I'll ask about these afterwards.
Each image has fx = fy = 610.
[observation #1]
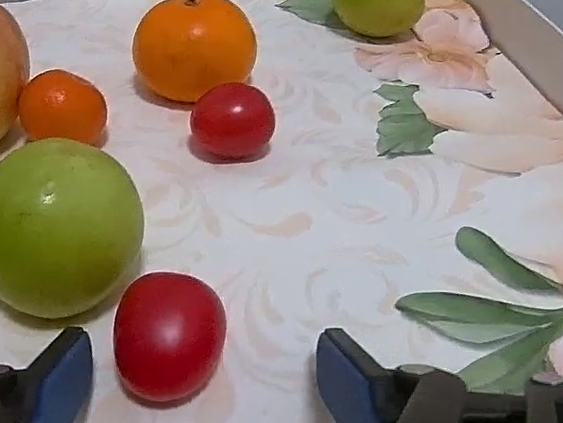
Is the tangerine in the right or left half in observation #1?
Left.

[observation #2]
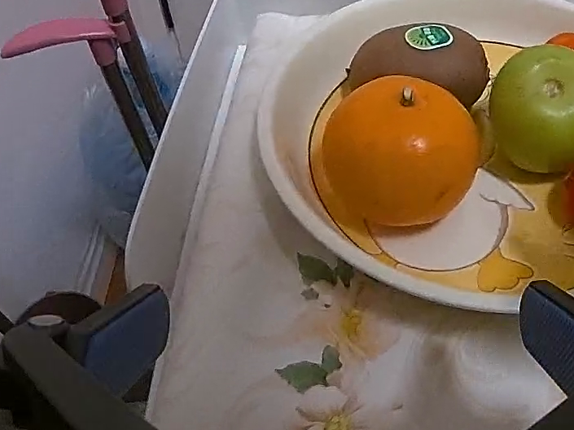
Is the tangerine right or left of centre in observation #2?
Right.

